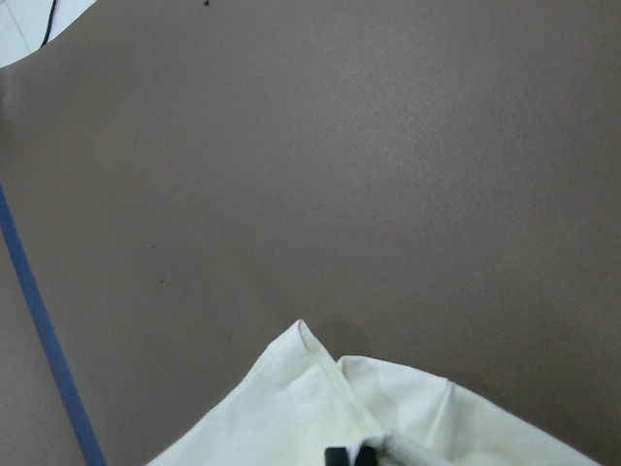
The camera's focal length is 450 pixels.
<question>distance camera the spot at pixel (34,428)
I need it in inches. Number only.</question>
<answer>9.3</answer>
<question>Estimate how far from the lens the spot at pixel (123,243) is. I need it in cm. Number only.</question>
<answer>25.4</answer>
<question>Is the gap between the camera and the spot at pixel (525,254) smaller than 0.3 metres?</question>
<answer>Yes</answer>
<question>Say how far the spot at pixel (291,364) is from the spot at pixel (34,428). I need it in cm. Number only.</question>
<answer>15.0</answer>
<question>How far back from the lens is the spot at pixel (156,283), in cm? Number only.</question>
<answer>23.9</answer>
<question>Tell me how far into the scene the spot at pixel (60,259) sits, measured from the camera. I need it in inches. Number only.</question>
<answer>10.4</answer>
